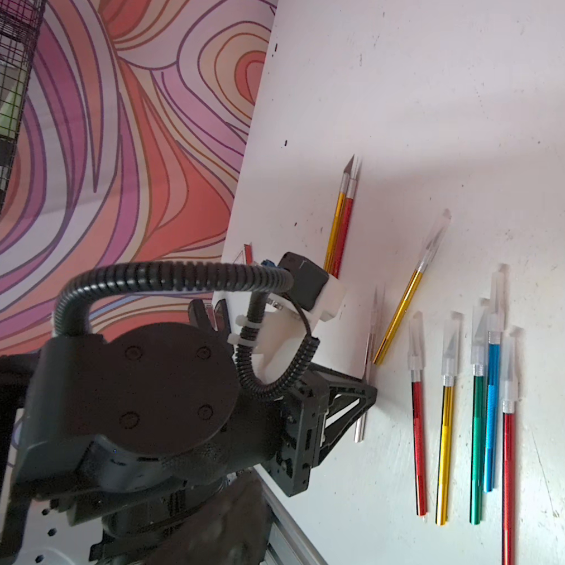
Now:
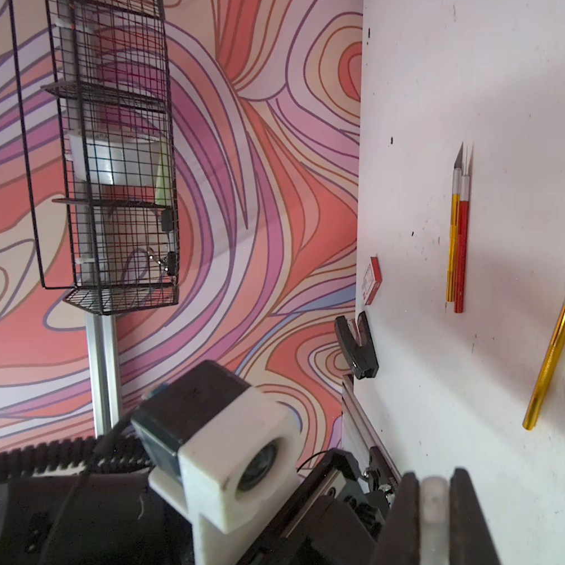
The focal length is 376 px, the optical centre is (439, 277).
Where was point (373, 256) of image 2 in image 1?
[246, 244]
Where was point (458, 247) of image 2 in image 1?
[339, 233]
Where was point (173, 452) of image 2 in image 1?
moved
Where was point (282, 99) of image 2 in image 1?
[169, 75]
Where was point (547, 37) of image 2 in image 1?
[425, 98]
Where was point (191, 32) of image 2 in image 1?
out of view
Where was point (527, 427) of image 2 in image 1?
[377, 363]
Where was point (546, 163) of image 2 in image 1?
[414, 178]
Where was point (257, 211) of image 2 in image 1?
[112, 176]
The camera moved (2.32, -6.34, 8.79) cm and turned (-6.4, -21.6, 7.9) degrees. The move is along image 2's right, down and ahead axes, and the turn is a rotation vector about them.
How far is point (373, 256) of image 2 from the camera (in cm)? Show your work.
Same point in image 1: (246, 244)
Lens distortion: small
With the camera's turn undone = (246, 244) rotated by (6.4, 21.6, -7.9) degrees = (396, 222)
Parallax in y = 222 - 256 = -34 px
Pixels from centre = 222 - 277 = -55 px
Depth = (focal length × move down - pixels from centre × move ahead) / parallax = (376 × (-6.34) - (-55) × 8.79) / (-34) = (-2383.84 - (-483.45)) / (-34) = -1900.39 / (-34) = 55.9 cm
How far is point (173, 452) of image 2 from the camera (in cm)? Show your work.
Same point in image 1: it moved, so can't triangulate
Depth by eye ≈ 12.3 cm
